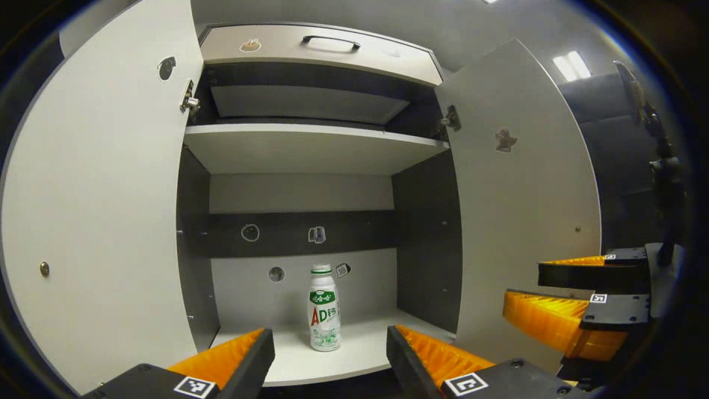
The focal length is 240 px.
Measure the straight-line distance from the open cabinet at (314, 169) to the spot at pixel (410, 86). ~34.1 cm
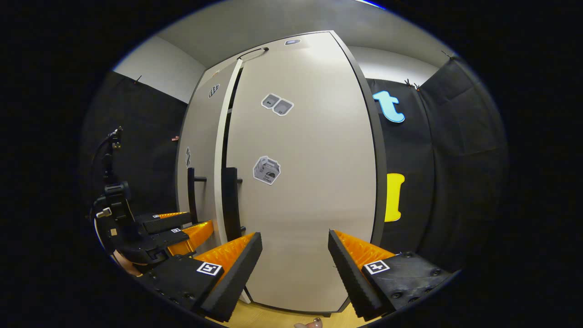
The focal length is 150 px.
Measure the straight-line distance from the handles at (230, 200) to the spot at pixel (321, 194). ~12.6 cm
